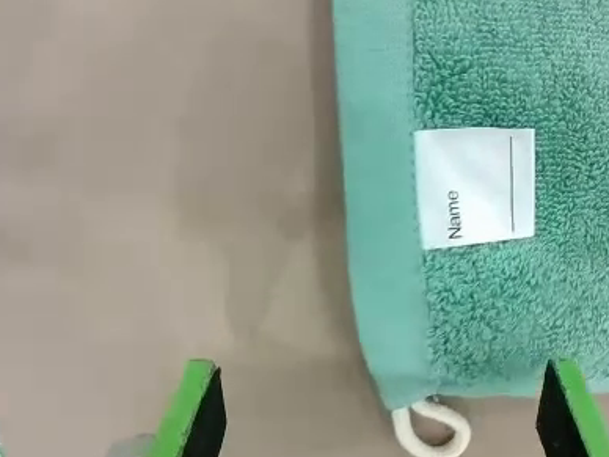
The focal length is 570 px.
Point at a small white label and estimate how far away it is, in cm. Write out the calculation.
Pixel: (476, 187)
Opposite edges: (416, 190), (533, 184)
Span in the image = sqrt((533 - 416)^2 + (190 - 184)^2) = 117 px
Real span: about 3.2 cm
Distance from the camera = focal length * real span / span in the image = 570 * 3.2 / 117 = 15.6 cm
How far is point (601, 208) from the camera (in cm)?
15.1
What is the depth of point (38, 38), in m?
0.13
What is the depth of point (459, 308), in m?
0.16
